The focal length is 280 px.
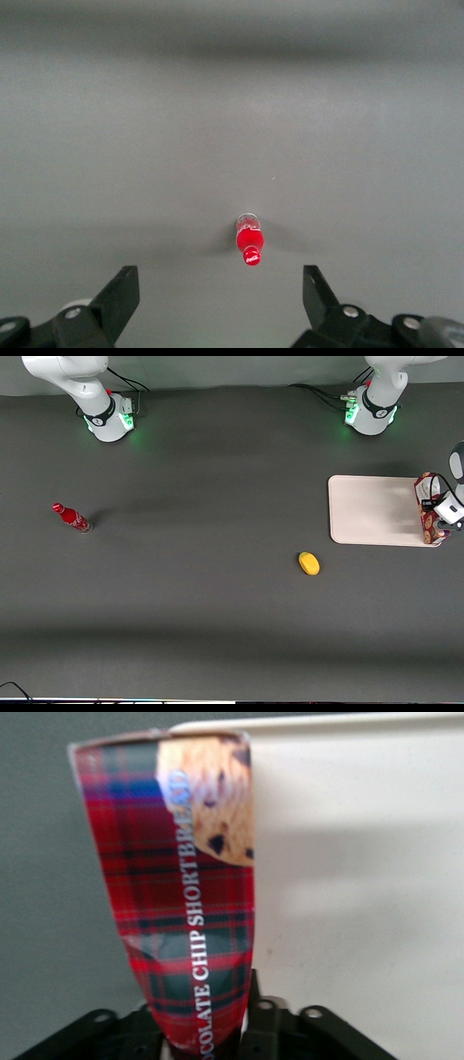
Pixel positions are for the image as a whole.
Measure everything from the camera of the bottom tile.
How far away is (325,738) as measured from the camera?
5.18 inches

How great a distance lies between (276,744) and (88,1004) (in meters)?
0.208

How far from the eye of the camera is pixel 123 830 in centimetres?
6.4

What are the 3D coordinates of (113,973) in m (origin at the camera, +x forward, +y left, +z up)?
(0.190, 0.082, -0.057)

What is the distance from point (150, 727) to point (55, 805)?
0.067 m

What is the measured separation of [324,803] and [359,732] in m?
0.034

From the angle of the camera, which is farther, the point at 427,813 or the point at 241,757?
the point at 427,813

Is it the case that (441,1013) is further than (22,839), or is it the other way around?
(441,1013)

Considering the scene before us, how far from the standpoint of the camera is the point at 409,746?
13.1cm

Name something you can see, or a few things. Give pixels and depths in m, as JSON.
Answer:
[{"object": "tray", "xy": [355, 900], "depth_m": 0.159}, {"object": "box", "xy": [181, 893], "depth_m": 0.070}]

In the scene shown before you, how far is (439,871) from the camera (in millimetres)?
151

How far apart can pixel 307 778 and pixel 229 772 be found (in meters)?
0.090

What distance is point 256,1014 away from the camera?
10.9cm

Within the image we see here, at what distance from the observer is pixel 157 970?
7.6 cm

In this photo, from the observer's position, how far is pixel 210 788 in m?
0.062

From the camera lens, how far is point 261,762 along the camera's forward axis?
0.137 metres

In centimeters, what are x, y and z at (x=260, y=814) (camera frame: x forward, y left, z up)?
(14.6, -1.4, 3.9)

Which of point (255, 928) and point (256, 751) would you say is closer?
point (256, 751)
